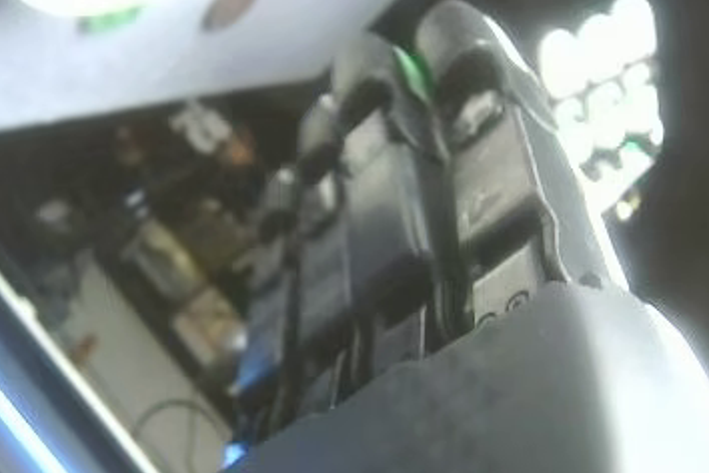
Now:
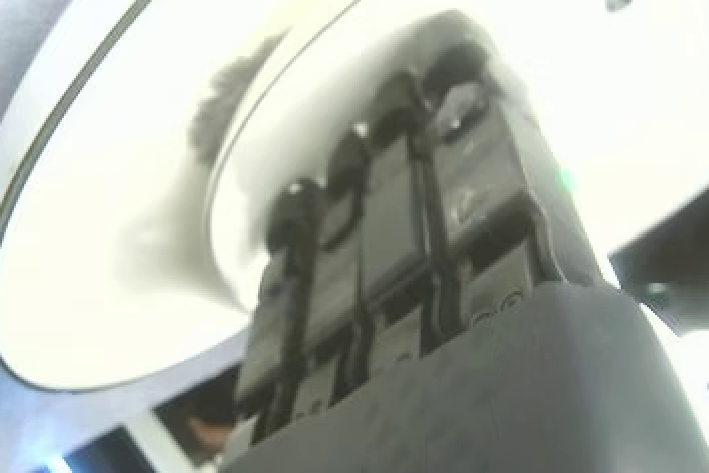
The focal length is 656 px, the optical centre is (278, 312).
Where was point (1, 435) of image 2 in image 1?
out of view
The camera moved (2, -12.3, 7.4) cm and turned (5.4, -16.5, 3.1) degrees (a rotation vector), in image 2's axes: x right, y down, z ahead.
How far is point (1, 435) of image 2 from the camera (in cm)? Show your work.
Match in image 1: out of view, so can't triangulate
Depth ≈ 27.2 cm
